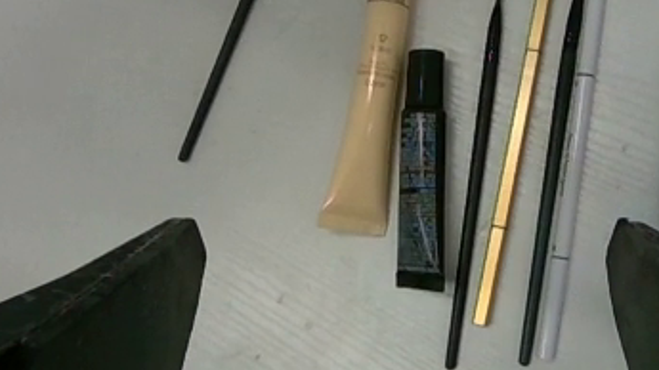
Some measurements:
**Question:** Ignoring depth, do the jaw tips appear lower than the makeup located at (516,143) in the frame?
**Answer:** yes

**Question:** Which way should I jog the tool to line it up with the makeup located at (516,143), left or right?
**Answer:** right

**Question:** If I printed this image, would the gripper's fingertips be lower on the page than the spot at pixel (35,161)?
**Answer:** yes

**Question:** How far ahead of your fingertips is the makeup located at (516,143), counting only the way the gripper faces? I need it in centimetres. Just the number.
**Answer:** 11.3

